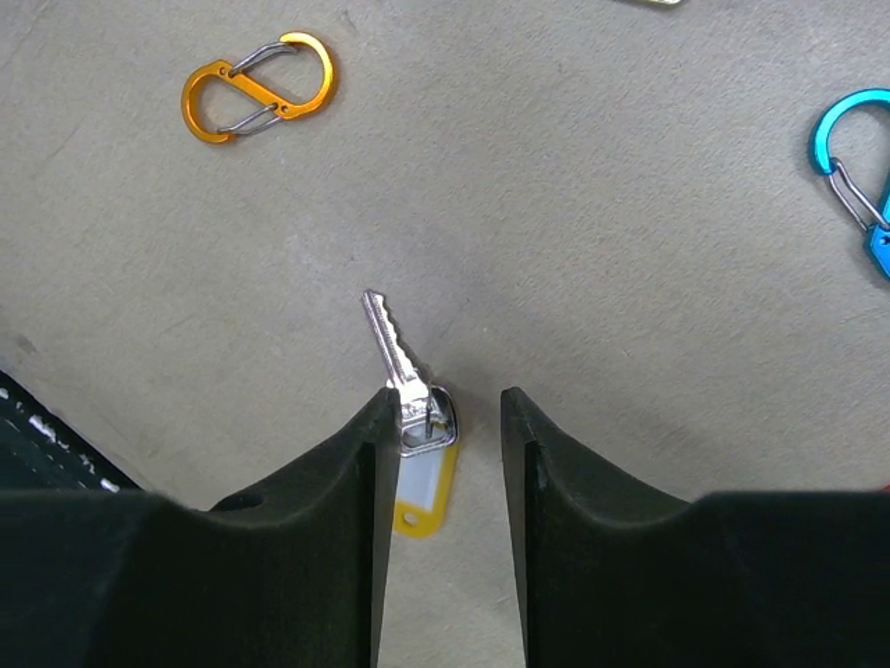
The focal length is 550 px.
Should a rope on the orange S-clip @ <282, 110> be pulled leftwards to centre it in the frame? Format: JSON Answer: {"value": "no"}
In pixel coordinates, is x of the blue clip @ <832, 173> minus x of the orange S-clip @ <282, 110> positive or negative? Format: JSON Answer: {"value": "positive"}
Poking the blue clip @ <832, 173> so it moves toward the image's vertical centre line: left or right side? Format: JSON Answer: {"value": "right"}
